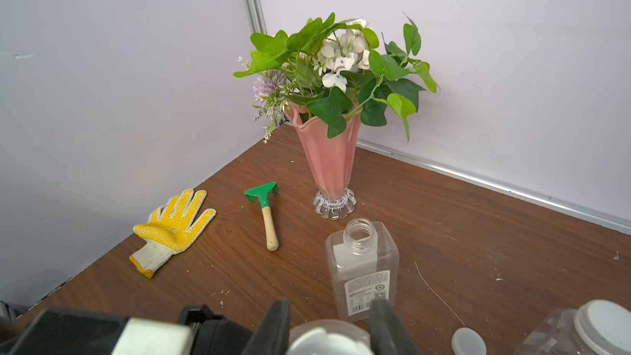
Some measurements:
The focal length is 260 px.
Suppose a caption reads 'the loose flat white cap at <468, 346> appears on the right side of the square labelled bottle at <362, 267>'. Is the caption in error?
no
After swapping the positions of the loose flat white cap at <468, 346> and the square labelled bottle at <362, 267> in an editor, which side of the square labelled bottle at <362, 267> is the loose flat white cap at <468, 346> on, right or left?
left
